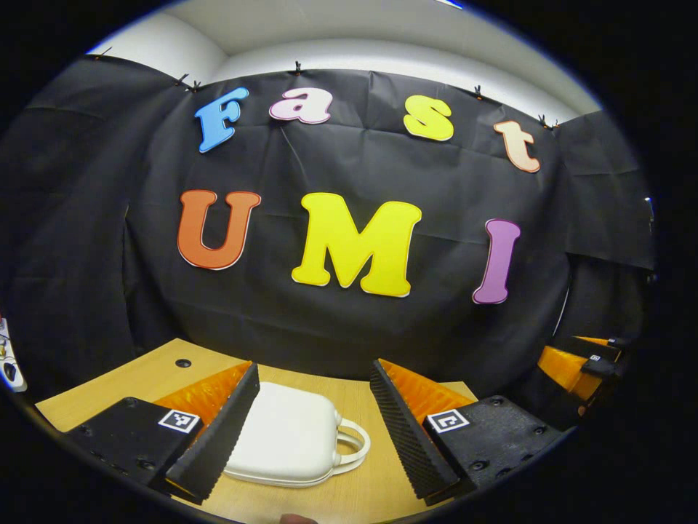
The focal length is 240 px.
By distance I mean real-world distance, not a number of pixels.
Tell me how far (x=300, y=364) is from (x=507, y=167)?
1.06 metres

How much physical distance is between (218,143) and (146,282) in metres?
0.66

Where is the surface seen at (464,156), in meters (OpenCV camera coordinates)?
(0.393, -0.395, 0.640)

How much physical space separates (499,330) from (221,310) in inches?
37.64

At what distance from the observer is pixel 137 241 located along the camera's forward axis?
0.61 metres

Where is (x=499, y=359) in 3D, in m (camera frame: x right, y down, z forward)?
(0.588, 0.413, 0.684)

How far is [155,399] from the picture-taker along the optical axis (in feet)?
1.09

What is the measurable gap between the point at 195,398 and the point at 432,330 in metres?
0.70

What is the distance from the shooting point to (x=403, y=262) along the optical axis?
2.135 ft

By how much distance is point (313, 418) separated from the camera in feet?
1.00

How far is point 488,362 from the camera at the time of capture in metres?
0.69

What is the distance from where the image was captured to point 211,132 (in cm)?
64.1

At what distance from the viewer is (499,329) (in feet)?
2.20

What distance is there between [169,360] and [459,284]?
0.96m

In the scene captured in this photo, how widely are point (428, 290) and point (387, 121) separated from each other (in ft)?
2.06

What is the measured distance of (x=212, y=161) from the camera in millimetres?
648

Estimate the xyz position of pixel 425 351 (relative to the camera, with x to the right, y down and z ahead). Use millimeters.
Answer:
(256, 325, 686)

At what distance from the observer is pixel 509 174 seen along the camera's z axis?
63.0cm
